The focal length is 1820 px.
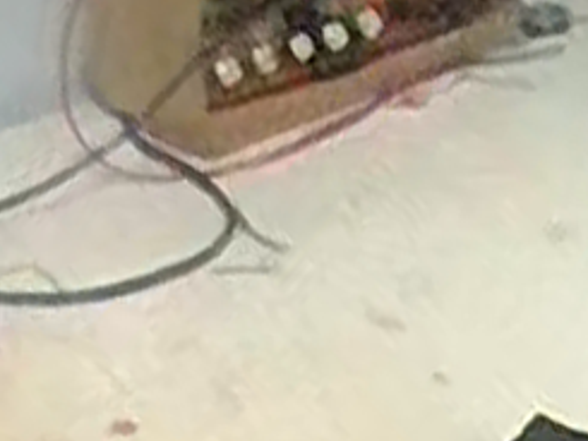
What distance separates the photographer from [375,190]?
2.260ft

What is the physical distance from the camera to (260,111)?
0.727 m

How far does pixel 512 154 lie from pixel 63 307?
0.641 feet

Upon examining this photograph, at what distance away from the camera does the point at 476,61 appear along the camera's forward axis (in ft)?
2.526

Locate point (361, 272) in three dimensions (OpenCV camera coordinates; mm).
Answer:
(24, 18, 636)

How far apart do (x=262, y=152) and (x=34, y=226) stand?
0.315 ft

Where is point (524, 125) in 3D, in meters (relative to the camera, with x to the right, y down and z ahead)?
(0.092, -0.038, 0.725)

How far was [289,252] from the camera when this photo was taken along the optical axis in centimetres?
65.1

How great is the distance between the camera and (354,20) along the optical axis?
74.3cm

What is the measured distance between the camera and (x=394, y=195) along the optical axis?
0.685m

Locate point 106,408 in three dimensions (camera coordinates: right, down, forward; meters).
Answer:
(-0.058, 0.058, 0.567)

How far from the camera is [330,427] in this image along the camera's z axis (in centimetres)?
55.2

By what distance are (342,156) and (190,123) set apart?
0.060 m

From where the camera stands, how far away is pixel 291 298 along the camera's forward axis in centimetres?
62.8

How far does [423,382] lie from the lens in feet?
1.884
